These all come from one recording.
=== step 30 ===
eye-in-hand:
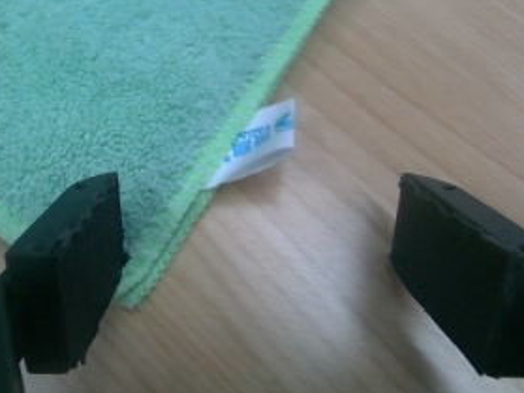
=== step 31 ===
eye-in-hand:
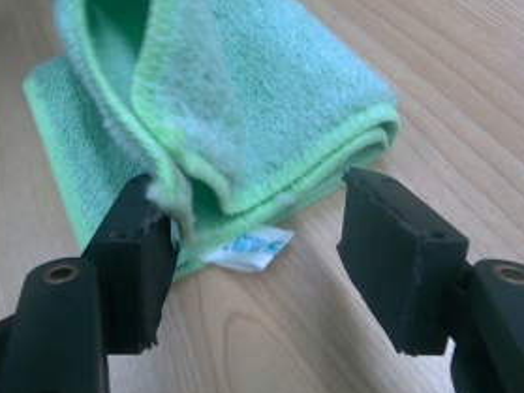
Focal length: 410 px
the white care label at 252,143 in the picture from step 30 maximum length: 2.6 centimetres.
